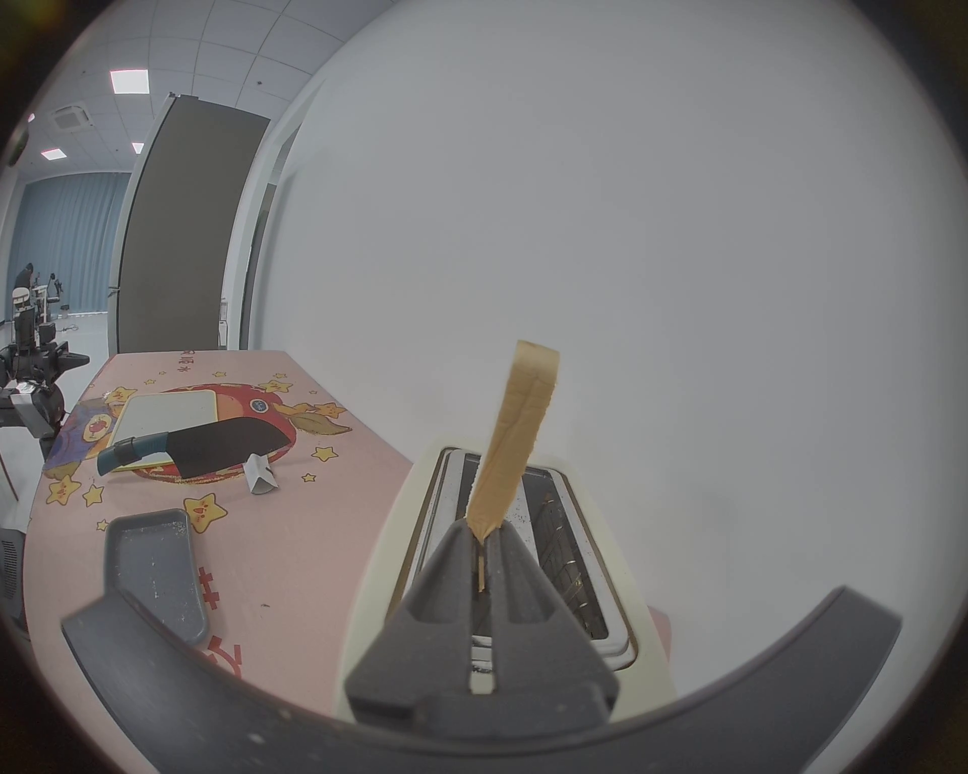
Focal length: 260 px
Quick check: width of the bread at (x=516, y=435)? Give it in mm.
11 millimeters
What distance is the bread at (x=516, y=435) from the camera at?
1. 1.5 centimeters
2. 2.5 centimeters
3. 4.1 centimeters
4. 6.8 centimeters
4.
